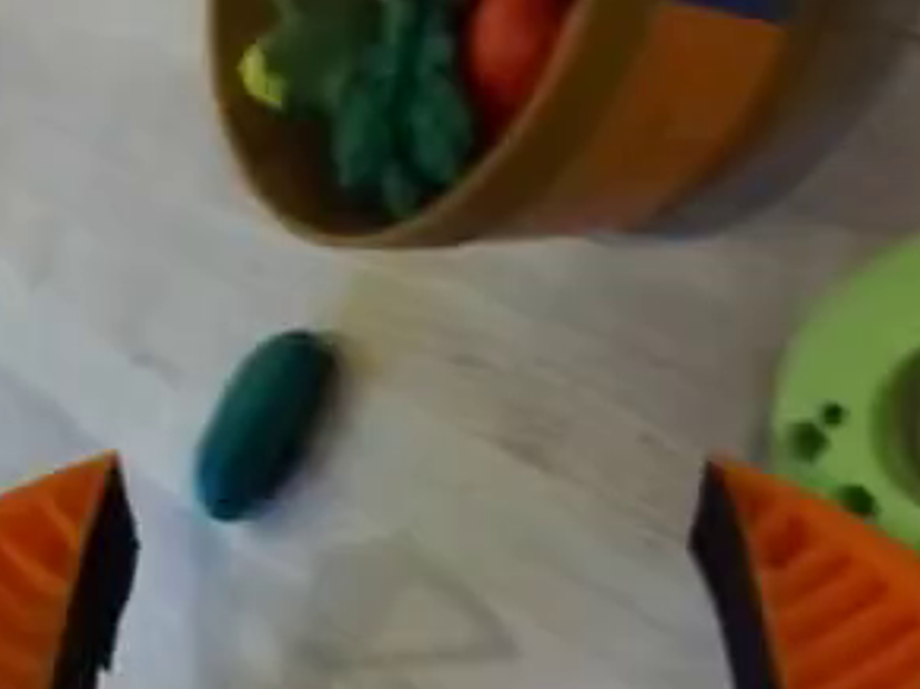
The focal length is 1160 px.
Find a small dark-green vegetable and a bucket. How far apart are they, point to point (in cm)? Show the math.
Small dark-green vegetable: at (263, 418), depth ≈ 42.8 cm
Bucket: at (700, 83), depth ≈ 25.9 cm
Gap across the image ≈ 13.7 cm
Depth gap = 42.8 - 25.9 = 16.9 cm
Distance = sqrt(gap across the image^2 + depth gap^2) = sqrt(13.7^2 + 16.9^2) = 21.8 cm
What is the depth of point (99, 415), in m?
0.595
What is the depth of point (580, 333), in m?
0.356
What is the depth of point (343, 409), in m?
0.443
